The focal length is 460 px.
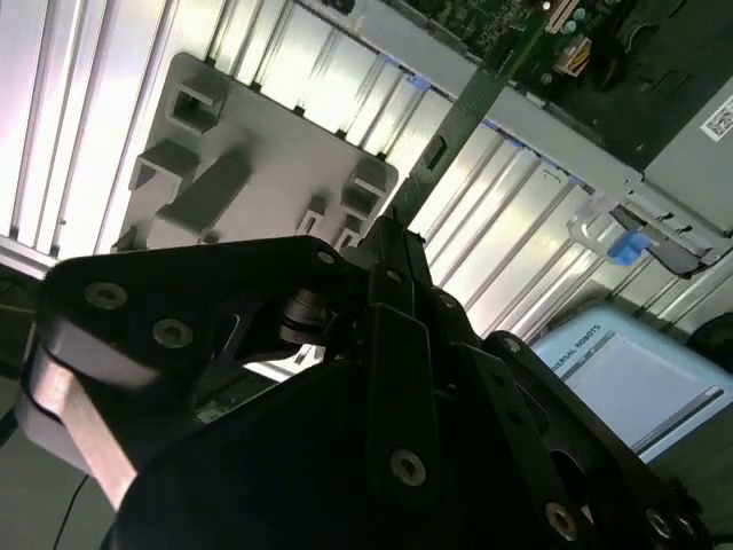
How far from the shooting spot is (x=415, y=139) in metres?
0.39

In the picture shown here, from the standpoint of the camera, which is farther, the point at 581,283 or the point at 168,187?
the point at 581,283

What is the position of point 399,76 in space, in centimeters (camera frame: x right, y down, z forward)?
(2.8, -15.7, 36.4)

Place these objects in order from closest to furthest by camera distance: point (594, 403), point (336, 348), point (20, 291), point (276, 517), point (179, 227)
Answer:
point (276, 517), point (336, 348), point (179, 227), point (594, 403), point (20, 291)

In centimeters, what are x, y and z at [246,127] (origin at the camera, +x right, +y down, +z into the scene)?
(-10.0, -12.1, 38.2)

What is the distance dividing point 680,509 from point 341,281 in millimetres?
85

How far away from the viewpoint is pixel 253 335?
0.349ft

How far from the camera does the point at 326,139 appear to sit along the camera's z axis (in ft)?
1.26

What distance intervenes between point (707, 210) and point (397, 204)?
0.582 feet

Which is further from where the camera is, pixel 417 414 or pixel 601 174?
pixel 601 174

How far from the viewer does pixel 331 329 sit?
0.12m

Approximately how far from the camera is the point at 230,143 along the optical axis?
1.276ft

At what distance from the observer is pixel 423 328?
10.1 cm

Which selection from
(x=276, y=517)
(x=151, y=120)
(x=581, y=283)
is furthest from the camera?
(x=581, y=283)

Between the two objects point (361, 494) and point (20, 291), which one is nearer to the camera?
point (361, 494)

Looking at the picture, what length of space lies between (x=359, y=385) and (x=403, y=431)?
0.050 ft

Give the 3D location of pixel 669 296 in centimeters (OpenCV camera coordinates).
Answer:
(31.3, 2.5, 46.2)

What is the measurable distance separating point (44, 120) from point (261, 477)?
0.45 m

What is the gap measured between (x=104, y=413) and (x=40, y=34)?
1.368ft

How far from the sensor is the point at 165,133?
0.39 metres

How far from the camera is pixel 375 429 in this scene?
69 millimetres

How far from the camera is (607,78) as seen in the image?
28.5 centimetres

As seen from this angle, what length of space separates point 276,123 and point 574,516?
36.6 cm
